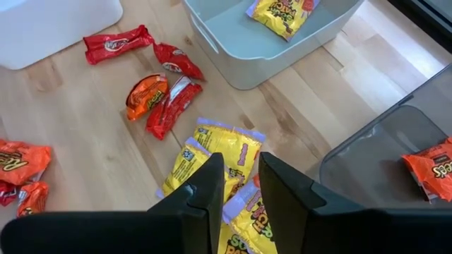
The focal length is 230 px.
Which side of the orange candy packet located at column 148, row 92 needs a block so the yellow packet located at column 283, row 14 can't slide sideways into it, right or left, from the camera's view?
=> Right
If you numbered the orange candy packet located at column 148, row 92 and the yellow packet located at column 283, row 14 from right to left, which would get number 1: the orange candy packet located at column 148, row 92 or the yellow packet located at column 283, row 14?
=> The yellow packet
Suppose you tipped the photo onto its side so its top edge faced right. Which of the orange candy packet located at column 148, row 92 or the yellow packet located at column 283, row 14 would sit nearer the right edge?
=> The yellow packet
